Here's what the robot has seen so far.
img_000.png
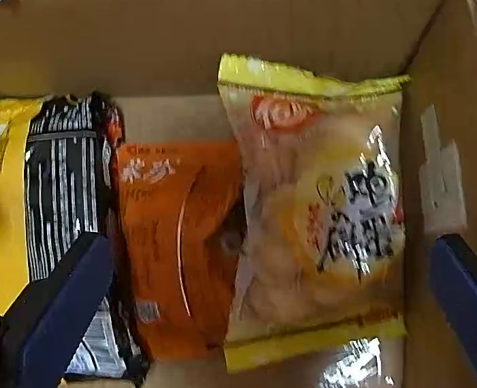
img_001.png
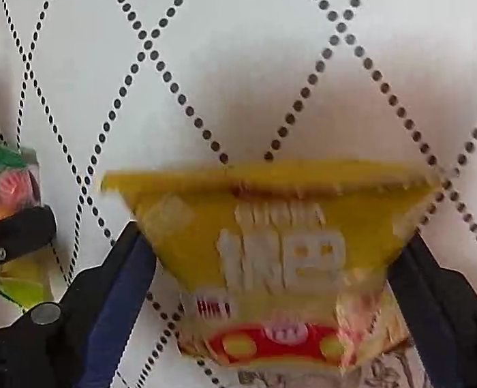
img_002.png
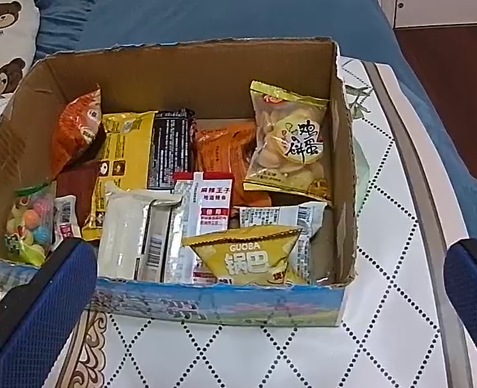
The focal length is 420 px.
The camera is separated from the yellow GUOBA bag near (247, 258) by 30.2 centimeters.
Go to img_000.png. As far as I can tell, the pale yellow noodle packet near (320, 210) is 16.3 centimeters from the camera.
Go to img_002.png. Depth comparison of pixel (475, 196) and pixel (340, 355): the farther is pixel (475, 196).
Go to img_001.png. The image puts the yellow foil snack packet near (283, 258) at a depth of 9.7 centimeters.
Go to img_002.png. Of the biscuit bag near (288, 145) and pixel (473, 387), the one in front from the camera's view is pixel (473, 387).
